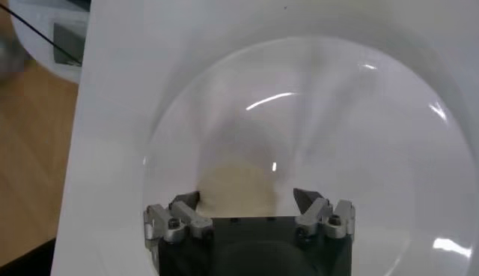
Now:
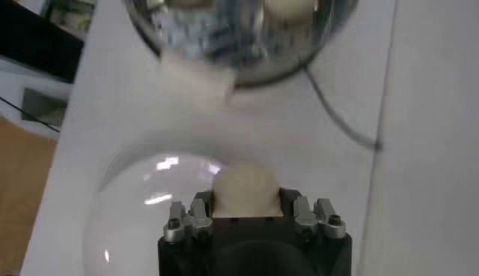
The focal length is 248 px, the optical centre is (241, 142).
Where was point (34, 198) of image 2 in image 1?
hidden
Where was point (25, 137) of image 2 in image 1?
[65, 90]
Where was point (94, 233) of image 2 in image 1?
[158, 186]
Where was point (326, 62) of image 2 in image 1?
out of view
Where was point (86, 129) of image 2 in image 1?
[129, 12]
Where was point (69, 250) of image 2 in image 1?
[121, 212]
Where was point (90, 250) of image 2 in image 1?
hidden
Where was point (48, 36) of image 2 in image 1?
out of view
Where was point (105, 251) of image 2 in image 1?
hidden
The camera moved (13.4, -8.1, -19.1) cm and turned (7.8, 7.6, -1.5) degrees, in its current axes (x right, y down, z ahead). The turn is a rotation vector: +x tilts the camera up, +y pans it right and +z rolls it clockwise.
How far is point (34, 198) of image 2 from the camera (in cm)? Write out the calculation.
Same point in image 1: hidden, so can't triangulate
Depth ≈ 113.2 cm
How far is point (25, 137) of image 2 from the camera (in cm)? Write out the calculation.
Same point in image 1: (65, 90)
Lens distortion: small
Corrected for the turn = (65, 90) rotated by (-7.8, -7.6, 1.5) degrees = (16, 115)
Disparity in y = 115 − 137 = -22 px
Pixels from centre = 115 − 142 = -27 px
Depth = (focal length × move down − pixels from centre × move ahead) / disparity = (248 × (-8.1) − (-27) × (-19.1)) / (-22) = (-2008.8 − 515.7) / (-22) = -2524.5 / (-22) = 114.8 cm
